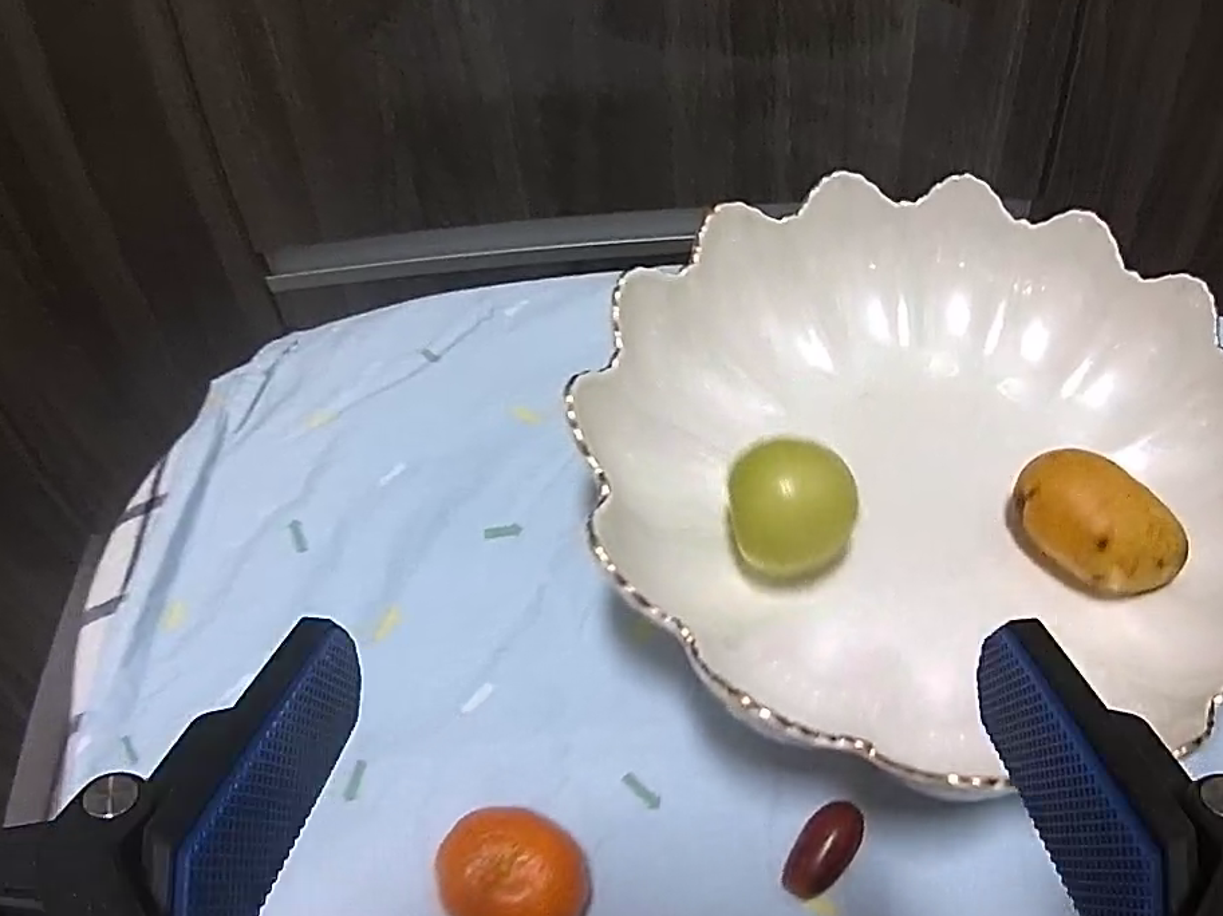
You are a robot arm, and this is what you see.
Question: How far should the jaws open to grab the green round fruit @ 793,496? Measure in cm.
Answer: I'd say 4.5 cm.

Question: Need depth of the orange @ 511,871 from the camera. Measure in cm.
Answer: Close to 20.0 cm.

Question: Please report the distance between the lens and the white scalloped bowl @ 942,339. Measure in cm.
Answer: I'd estimate 36.8 cm.

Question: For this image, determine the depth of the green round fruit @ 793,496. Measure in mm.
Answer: About 273 mm from the camera.

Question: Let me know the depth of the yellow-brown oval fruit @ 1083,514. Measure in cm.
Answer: 26.9 cm.

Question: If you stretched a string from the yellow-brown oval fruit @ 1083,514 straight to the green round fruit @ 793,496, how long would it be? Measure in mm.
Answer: Around 108 mm.

